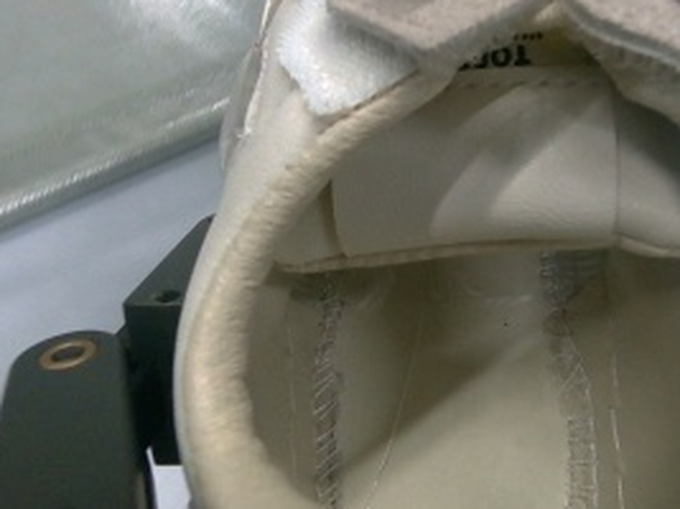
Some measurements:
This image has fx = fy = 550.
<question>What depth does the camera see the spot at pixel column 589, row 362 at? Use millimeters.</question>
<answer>roughly 87mm</answer>
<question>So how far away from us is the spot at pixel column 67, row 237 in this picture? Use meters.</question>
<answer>roughly 0.184m</answer>
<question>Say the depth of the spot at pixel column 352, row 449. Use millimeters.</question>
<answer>roughly 93mm</answer>
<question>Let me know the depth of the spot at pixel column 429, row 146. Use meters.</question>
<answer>roughly 0.059m</answer>
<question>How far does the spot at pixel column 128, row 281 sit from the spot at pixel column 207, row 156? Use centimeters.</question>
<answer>roughly 5.0cm</answer>
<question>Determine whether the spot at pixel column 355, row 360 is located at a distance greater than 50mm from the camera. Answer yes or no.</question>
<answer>yes</answer>
